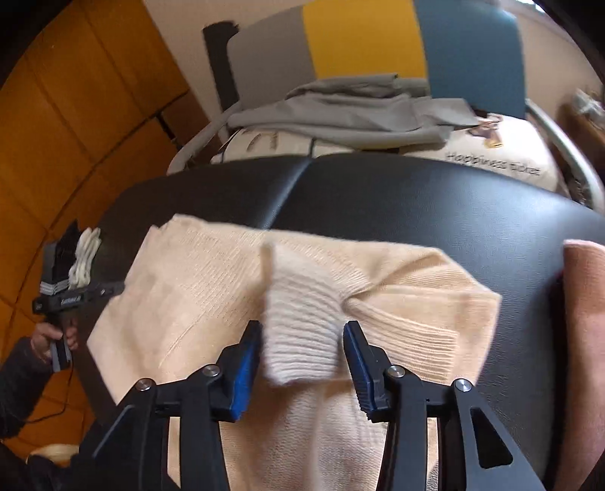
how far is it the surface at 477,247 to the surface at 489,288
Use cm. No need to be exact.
5 cm
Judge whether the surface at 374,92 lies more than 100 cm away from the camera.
no
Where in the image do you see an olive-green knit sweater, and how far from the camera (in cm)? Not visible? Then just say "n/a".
n/a
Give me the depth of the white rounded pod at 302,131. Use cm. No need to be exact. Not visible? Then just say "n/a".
n/a
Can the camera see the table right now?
yes
